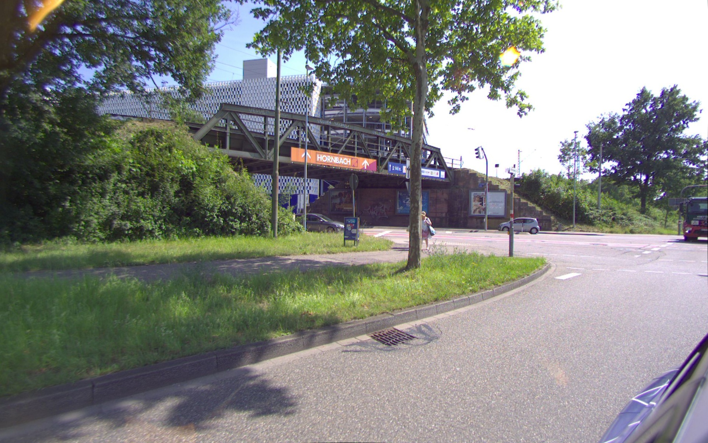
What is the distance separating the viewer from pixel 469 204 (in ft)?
133

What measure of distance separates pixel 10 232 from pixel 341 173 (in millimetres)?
29641

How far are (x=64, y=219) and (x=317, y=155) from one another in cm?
1911

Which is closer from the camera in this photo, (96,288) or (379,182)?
(96,288)

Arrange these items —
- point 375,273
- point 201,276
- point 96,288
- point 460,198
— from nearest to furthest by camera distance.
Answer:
point 96,288
point 201,276
point 375,273
point 460,198

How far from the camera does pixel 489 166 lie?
32.9 m

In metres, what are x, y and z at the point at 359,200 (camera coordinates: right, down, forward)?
(1.25, -1.98, 44.05)

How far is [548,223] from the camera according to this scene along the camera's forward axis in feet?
126

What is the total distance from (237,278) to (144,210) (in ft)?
28.9

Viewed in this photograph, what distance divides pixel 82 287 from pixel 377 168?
30.2m

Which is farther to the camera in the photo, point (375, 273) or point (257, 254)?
point (257, 254)

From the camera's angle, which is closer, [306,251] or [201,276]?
[201,276]

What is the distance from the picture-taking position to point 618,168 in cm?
5388

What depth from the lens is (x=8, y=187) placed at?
1199 centimetres

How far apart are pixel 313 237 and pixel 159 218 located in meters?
6.16

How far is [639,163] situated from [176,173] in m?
66.0

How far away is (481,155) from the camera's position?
26.7 meters

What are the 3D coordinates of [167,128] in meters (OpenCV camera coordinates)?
(-8.87, -4.15, 17.87)

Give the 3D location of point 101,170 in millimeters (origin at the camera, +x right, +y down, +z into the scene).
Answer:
(-9058, -1643, 13395)

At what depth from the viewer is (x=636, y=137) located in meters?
55.4

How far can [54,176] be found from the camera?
43.7 feet

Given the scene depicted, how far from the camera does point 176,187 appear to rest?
15696 mm

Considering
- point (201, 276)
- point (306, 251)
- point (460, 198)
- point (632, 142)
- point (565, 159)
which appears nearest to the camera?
point (201, 276)
